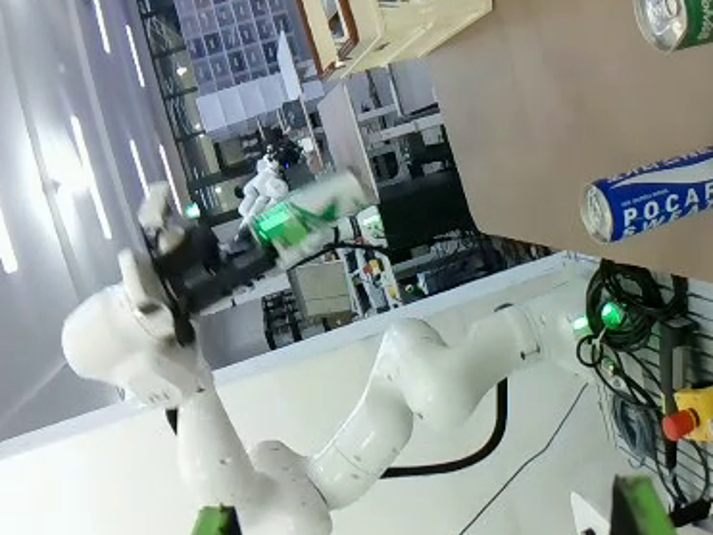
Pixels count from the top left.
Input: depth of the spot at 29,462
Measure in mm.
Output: 1596 millimetres
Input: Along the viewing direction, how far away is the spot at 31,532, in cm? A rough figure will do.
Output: 159 centimetres
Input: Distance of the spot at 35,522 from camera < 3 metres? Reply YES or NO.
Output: YES
